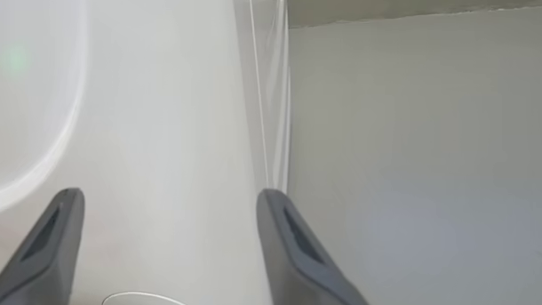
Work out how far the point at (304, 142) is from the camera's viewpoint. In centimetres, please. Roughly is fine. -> approximately 64 centimetres
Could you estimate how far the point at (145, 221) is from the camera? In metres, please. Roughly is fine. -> approximately 0.28 metres
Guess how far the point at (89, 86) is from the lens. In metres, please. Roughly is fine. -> approximately 0.21 metres
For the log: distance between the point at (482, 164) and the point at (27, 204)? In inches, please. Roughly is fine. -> approximately 21 inches
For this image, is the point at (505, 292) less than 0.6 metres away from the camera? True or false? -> true
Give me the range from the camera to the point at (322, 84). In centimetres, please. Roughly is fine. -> approximately 73 centimetres
